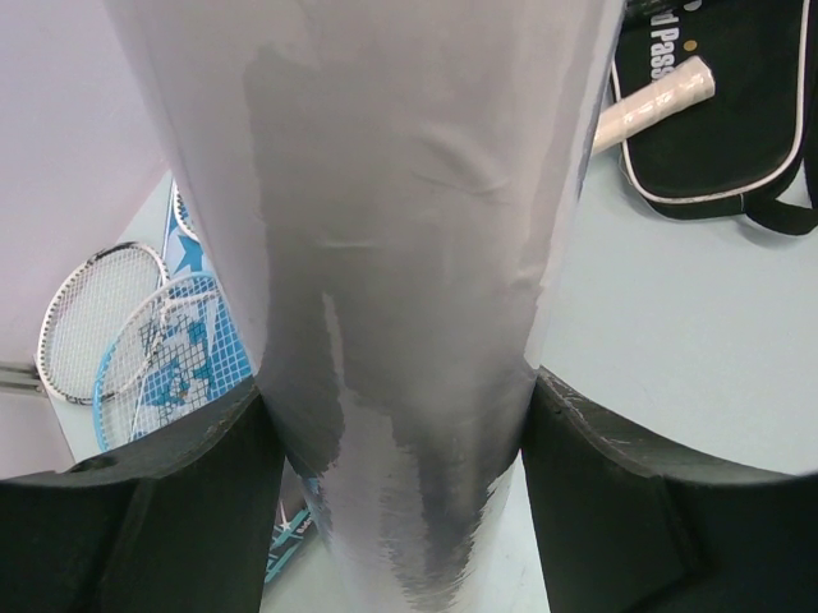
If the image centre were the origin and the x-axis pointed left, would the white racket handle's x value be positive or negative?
negative

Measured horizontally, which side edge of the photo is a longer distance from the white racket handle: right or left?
left

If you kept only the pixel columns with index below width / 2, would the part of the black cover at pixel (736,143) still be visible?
no

